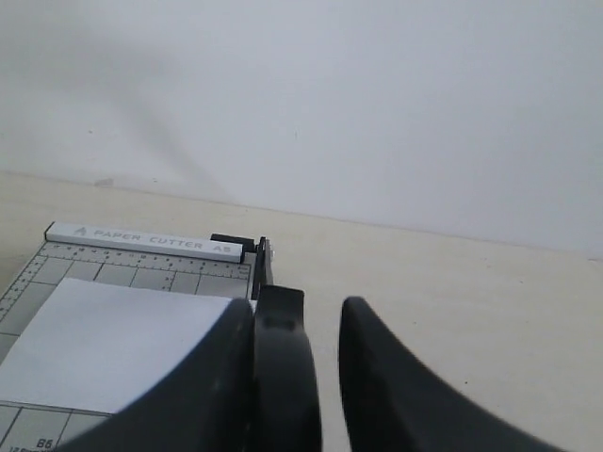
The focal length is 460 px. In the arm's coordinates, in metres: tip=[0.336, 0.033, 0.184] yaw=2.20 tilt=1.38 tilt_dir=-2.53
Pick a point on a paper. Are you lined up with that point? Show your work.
Paper: pixel (99, 344)
Spot straight below the gripper: below the image
Offset right in the image: about -0.110 m
Offset up in the image: about 0.134 m
Image right, in the arm's axes = (cos(yaw), sin(yaw)) = (cos(2.20), sin(2.20)) = (-0.589, 0.808)
Image up, in the arm's axes = (-sin(yaw), cos(yaw)) = (-0.808, -0.589)
Move = offset right * image right + offset up * image up = -0.110 * (-0.589, 0.808) + 0.134 * (-0.808, -0.589) = (-0.043, -0.168) m
New position = tip + move = (0.336, 0.033) + (-0.043, -0.168) = (0.293, -0.135) m
Distance to move = sqrt((-0.043)^2 + (-0.168)^2) = 0.173 m
Lined up (within 0.02 m)? 0.173 >= 0.02, so no
